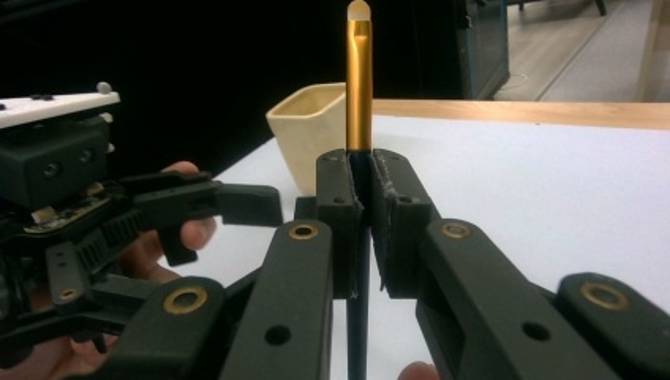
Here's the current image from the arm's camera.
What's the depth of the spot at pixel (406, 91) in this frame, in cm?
Approximately 147.3 cm.
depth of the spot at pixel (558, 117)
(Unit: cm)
The camera is 43.4 cm from the spot at pixel (558, 117).
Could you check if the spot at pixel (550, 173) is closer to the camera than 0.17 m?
No.
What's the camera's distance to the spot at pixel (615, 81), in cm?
I'd estimate 176.5 cm.
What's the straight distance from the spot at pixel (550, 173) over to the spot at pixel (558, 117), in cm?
That's roughly 15.2 cm.
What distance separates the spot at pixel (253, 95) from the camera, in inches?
That's 43.2 in.
